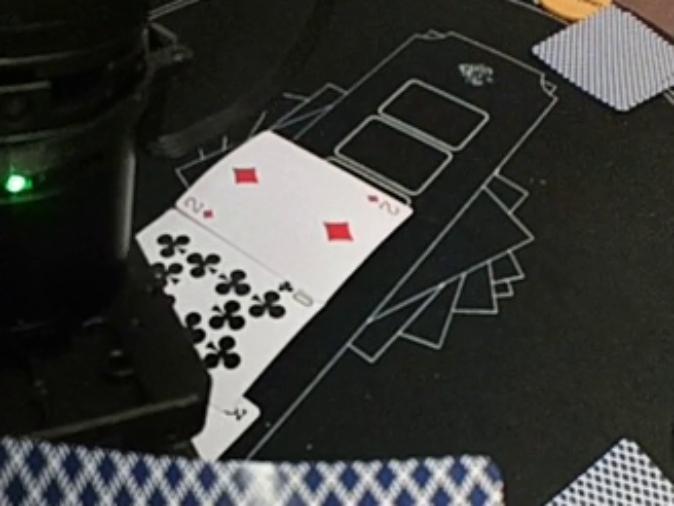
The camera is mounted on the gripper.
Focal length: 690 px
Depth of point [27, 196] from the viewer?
10.6 centimeters
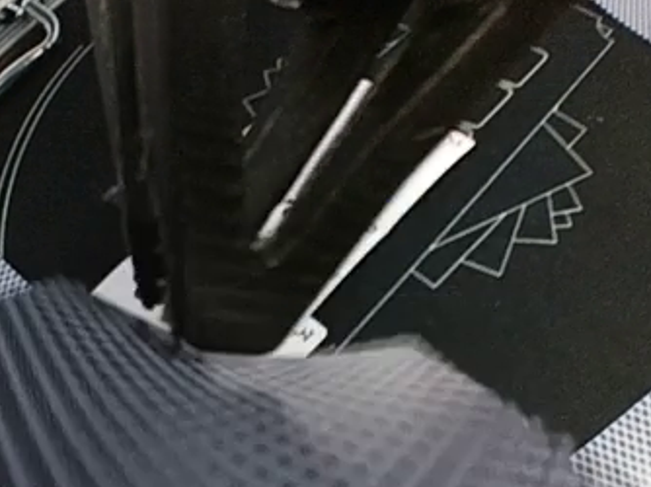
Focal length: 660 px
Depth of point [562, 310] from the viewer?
23.4 centimeters
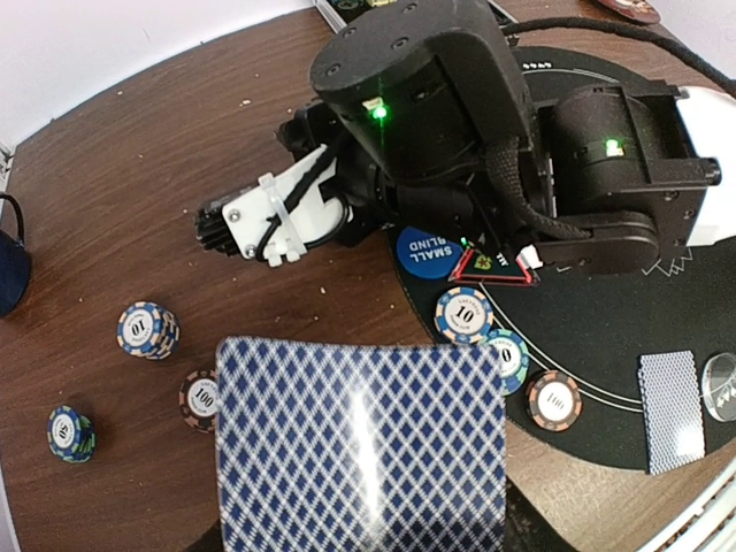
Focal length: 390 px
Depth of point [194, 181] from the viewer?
32.5 centimeters
